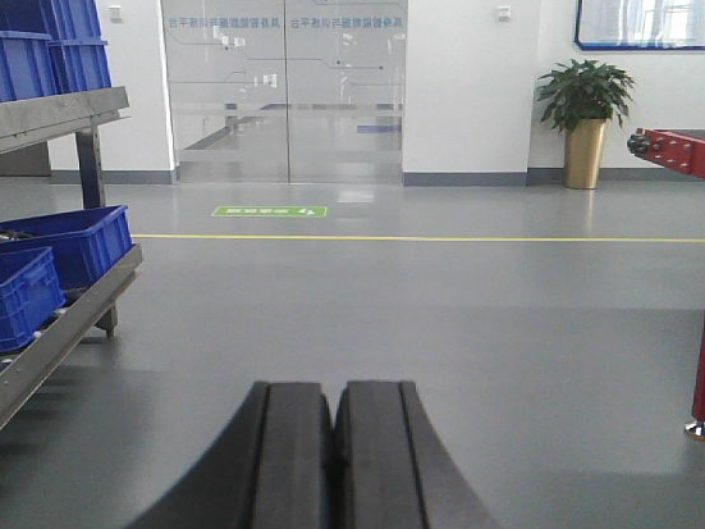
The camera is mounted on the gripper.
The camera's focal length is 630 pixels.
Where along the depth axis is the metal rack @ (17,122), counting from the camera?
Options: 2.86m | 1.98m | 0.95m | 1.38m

1.38m

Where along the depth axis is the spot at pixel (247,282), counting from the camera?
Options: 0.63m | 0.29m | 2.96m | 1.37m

2.96m

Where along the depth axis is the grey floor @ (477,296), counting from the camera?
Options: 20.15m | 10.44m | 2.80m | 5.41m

2.80m

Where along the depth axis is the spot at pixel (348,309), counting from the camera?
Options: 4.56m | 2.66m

2.66m

